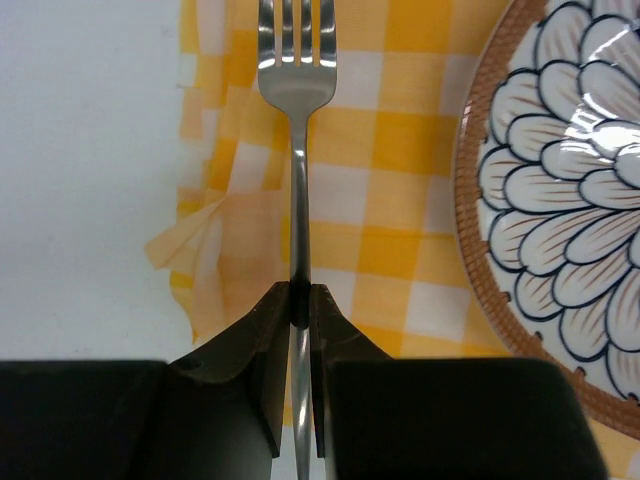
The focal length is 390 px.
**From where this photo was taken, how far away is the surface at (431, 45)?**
15.9 cm.

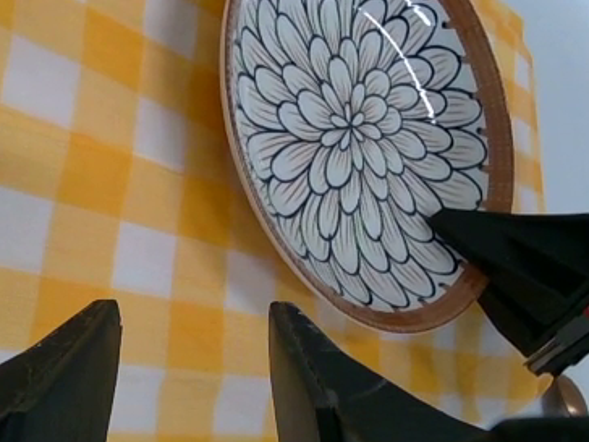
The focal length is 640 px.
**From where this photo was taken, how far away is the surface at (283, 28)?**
29.7 cm.

